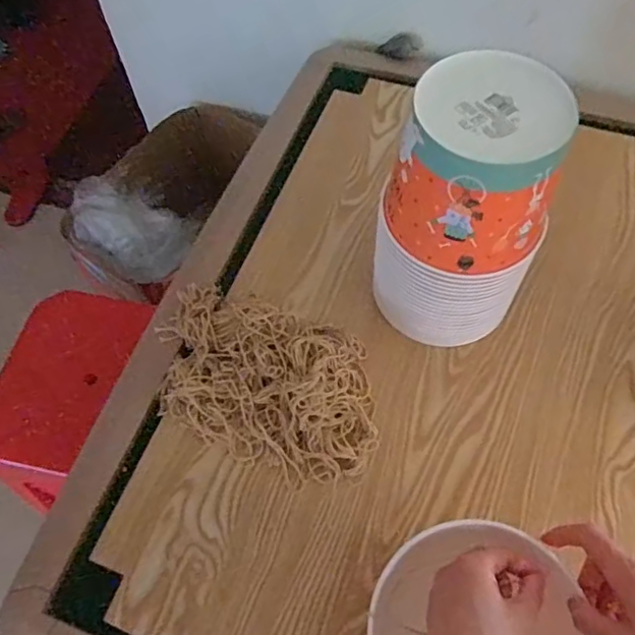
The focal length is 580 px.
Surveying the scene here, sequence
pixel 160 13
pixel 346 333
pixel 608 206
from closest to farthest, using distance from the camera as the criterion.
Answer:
pixel 346 333 → pixel 608 206 → pixel 160 13

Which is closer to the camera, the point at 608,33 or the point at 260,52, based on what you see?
the point at 608,33

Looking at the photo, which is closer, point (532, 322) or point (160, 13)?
point (532, 322)

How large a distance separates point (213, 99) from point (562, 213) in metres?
0.77

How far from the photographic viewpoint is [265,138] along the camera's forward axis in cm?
85.8

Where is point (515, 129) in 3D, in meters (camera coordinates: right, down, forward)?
(0.157, -0.148, 0.461)

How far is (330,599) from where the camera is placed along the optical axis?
558 mm

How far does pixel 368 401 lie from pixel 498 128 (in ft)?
1.02

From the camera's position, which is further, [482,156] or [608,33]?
[608,33]

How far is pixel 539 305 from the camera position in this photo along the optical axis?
0.69 metres

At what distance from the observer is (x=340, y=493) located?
1.944 ft

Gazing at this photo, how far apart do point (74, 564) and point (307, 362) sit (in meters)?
0.30

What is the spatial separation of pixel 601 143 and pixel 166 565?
75.6 centimetres

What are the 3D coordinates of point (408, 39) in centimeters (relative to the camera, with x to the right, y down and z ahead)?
(14.2, -43.4, 90.9)

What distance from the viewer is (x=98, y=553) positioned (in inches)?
22.61

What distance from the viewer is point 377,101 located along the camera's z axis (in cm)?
86.6

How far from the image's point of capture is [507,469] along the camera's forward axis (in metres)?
0.60

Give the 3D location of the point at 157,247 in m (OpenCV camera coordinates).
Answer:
(-0.284, -0.123, 1.031)

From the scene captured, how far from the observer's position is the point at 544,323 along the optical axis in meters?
0.68

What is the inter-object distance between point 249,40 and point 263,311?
2.278 feet

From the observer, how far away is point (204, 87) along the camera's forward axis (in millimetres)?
1185

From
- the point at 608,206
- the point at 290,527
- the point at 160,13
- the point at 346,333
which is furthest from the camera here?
the point at 160,13

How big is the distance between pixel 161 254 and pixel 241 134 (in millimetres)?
317
